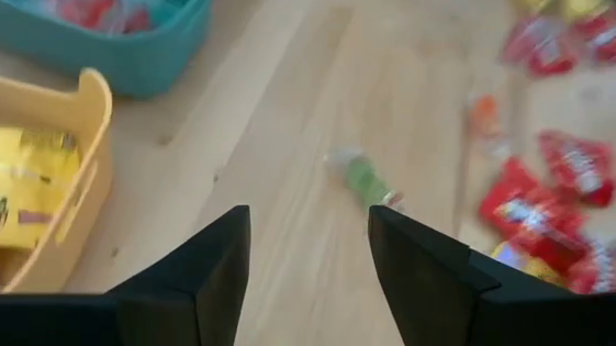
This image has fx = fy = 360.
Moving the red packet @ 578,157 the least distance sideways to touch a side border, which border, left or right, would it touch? right
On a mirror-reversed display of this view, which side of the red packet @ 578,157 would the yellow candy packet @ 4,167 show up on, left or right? right
